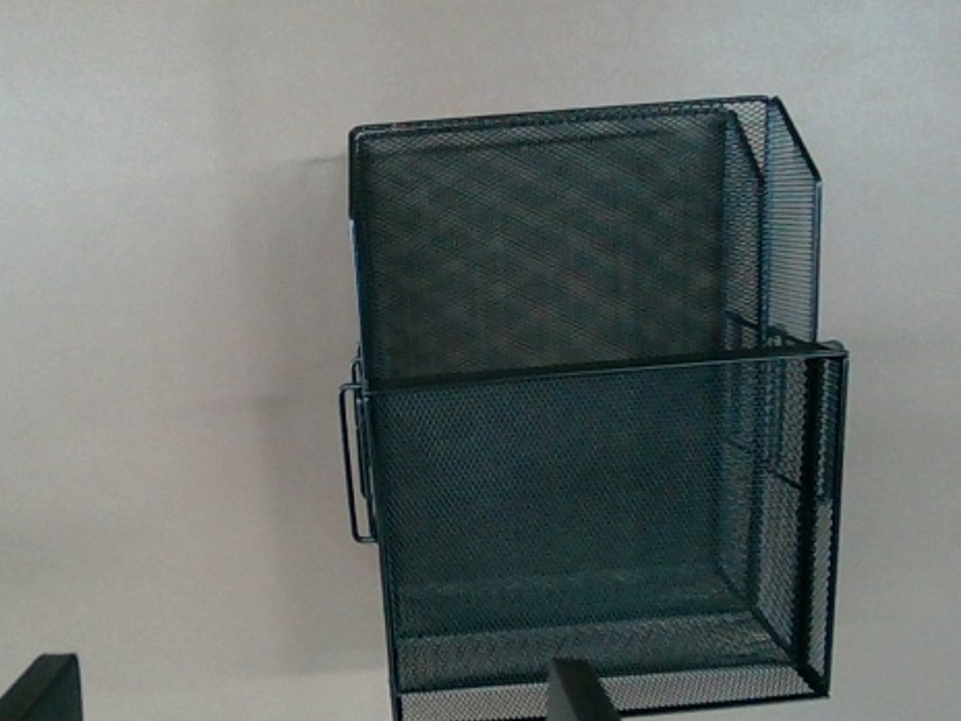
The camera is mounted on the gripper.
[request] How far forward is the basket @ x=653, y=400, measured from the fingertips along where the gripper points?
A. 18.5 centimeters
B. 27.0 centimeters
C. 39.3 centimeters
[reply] C
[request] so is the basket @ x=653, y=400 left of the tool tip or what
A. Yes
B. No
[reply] B
